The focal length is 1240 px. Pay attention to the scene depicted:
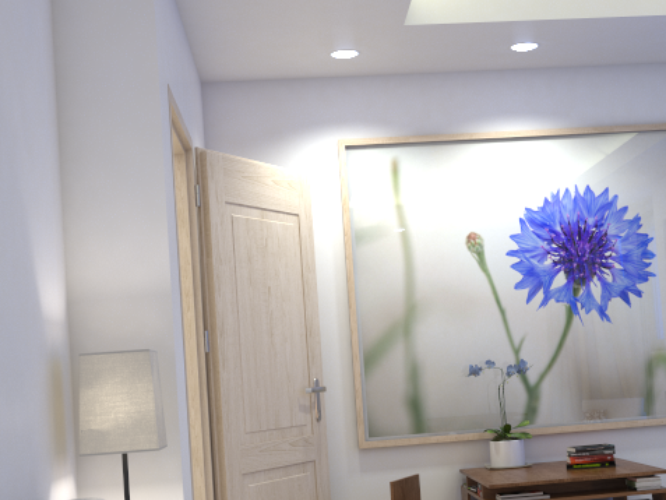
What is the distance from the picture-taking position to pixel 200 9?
4791mm

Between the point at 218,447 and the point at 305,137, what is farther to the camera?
the point at 305,137

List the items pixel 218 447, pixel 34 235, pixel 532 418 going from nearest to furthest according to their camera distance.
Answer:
pixel 34 235
pixel 218 447
pixel 532 418

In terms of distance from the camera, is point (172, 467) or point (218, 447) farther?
point (218, 447)

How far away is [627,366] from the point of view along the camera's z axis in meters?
5.84

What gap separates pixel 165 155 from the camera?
3.84 m

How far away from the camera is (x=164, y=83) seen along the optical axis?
396cm

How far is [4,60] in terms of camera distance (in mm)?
3097

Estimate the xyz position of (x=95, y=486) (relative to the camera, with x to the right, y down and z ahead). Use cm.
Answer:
(-69, 69, 366)

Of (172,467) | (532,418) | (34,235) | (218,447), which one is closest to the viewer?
(34,235)

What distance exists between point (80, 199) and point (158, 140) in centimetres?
29

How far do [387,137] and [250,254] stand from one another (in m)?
1.07

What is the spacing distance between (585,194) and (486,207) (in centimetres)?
49

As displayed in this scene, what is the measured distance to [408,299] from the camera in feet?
19.2

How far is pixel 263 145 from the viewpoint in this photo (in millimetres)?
5912

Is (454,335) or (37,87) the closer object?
(37,87)

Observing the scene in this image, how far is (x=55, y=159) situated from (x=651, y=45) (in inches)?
122

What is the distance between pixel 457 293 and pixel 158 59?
244cm

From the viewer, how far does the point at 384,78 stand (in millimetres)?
5966

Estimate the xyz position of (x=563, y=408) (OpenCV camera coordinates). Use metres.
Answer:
(1.10, 0.76, 5.81)

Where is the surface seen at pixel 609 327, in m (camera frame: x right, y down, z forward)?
(1.33, 0.37, 5.86)

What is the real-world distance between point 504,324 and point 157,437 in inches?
111

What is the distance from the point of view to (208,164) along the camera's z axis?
5.02 m
